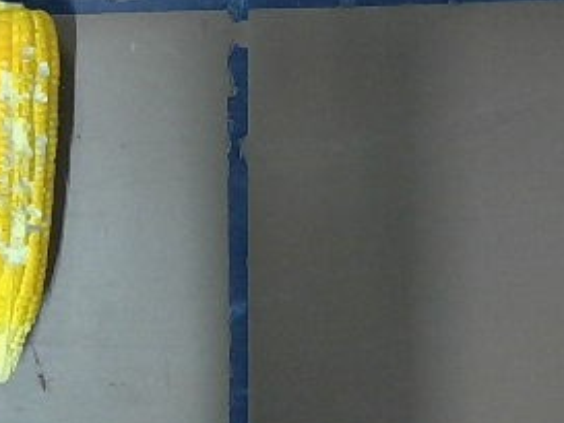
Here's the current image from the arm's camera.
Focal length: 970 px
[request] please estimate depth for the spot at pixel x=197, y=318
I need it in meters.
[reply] ~0.498m
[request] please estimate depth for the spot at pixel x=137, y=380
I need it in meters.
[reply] ~0.503m
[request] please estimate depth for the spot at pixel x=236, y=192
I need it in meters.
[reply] ~0.483m
